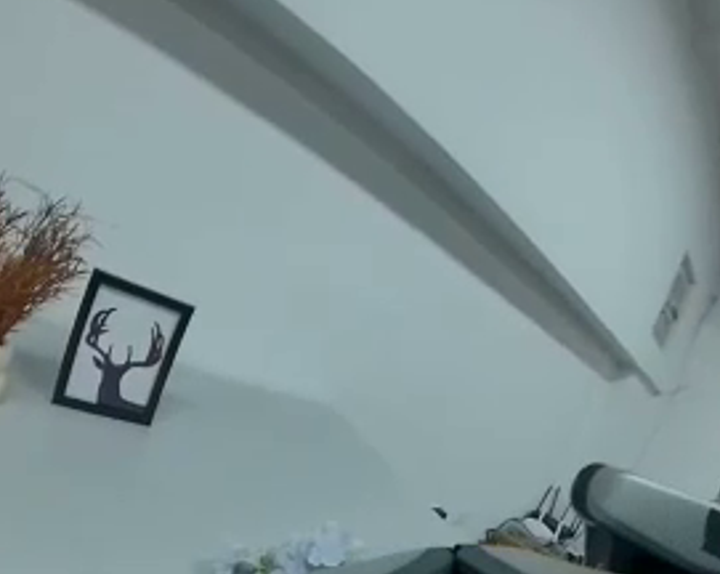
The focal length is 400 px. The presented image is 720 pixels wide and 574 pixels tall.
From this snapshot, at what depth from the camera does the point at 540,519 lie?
1779mm

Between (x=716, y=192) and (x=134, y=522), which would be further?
(x=716, y=192)

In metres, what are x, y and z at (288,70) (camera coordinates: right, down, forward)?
(-0.172, -0.486, 0.893)

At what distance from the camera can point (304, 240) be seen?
998 millimetres

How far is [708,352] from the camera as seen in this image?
2085 mm

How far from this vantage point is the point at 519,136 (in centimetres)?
104.9

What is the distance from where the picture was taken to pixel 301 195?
97.3 cm

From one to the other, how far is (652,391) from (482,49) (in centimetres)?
242.0

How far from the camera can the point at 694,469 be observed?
1800 millimetres

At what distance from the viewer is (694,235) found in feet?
6.121

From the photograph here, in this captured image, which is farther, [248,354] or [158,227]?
[248,354]

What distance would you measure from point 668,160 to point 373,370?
1.656 m

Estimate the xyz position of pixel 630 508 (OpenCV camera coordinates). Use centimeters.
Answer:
(10.9, 9.0, 12.3)

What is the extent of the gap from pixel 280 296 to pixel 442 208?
53.0 cm

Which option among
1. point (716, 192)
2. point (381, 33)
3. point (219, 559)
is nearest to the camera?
point (219, 559)

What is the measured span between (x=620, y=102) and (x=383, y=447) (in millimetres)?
1512

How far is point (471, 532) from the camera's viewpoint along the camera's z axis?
1636 millimetres

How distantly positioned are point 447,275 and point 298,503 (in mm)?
851

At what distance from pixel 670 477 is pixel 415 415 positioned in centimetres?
204.7

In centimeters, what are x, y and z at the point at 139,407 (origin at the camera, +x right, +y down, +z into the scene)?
(-34.7, 17.3, 58.8)

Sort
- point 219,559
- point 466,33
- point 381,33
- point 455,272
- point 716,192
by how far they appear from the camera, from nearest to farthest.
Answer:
point 219,559, point 381,33, point 466,33, point 455,272, point 716,192

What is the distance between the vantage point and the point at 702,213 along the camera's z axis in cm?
187.2

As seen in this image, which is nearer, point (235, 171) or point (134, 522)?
point (134, 522)
